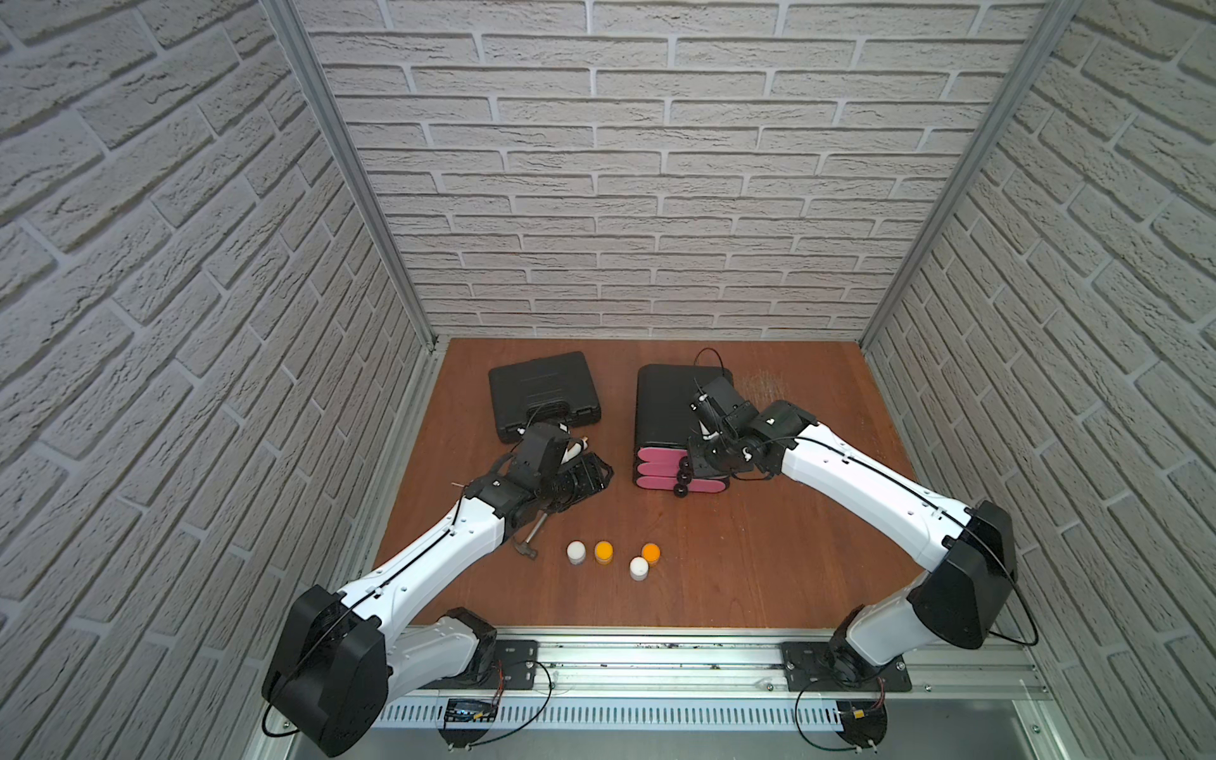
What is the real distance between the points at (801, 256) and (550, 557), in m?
0.863
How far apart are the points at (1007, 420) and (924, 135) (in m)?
0.545
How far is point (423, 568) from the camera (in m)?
0.477
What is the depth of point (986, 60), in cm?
77.0
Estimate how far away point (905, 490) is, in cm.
47.7
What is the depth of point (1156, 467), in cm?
57.9
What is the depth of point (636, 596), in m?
0.830
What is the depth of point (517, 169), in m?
0.914
